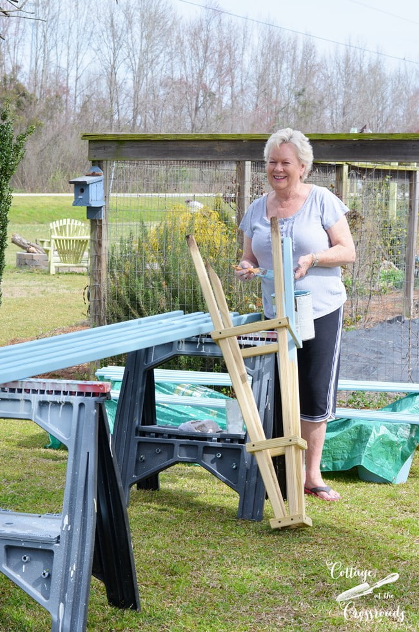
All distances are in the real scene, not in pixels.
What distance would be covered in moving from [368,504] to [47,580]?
363cm

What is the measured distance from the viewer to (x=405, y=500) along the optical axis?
26.0 ft

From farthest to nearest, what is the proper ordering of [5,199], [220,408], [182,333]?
[5,199], [220,408], [182,333]

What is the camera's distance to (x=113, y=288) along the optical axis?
13.2 metres

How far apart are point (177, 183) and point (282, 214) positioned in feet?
18.5

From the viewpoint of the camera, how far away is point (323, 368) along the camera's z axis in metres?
7.59

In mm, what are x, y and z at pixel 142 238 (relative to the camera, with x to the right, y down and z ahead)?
(-659, -764, 13919)

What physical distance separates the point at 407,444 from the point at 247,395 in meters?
2.50

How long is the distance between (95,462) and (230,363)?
2.13m

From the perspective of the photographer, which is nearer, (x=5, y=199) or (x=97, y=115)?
(x=5, y=199)

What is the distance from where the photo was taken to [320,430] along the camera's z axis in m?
7.73

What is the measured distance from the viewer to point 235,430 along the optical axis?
8653mm

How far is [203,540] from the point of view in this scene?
6.63 m

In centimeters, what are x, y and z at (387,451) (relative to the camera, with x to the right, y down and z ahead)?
(110, 84, 867)

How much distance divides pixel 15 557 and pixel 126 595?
0.77 meters

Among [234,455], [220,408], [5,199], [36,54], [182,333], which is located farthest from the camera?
[36,54]

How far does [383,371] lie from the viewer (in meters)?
12.9

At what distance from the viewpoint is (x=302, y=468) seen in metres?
6.69

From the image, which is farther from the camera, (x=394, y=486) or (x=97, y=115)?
(x=97, y=115)

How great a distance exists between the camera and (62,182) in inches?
2688

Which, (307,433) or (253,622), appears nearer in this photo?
(253,622)

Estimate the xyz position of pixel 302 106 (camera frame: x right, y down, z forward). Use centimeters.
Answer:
(508, -1151, 7745)

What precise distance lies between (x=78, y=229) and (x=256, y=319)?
1192 inches
